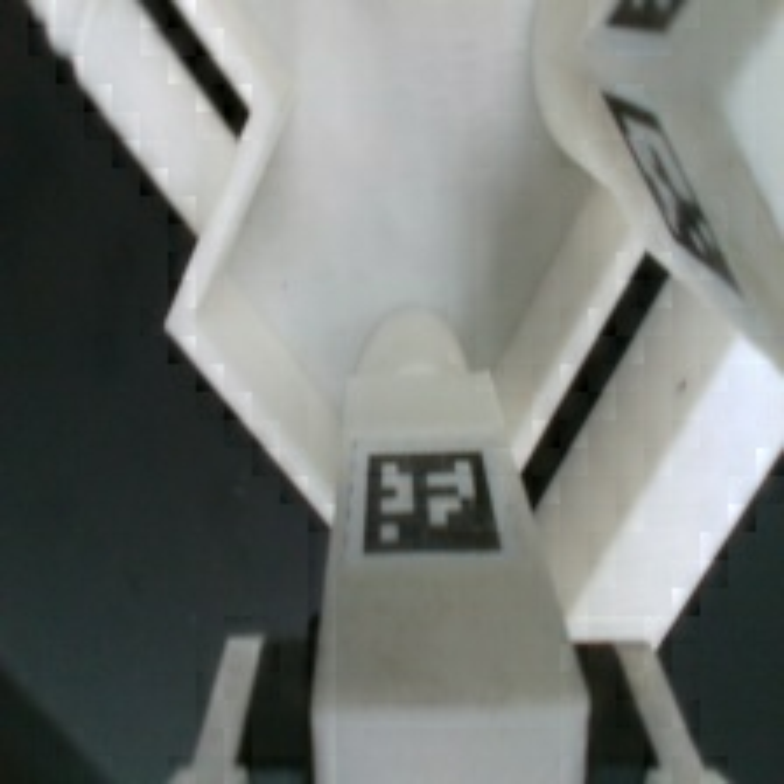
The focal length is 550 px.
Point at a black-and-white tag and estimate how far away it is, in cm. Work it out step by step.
Location: (421, 502)
Opposite edges: (369, 502), (488, 502)
Span in pixels = 488 - 369 = 119 px
Physical span ≈ 1.8 cm
Depth = focal length · physical span / span in pixels = 550 · 1.8 / 119 = 8.3 cm
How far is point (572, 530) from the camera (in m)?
0.136
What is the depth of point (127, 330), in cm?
14.3
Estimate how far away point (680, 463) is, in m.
0.123
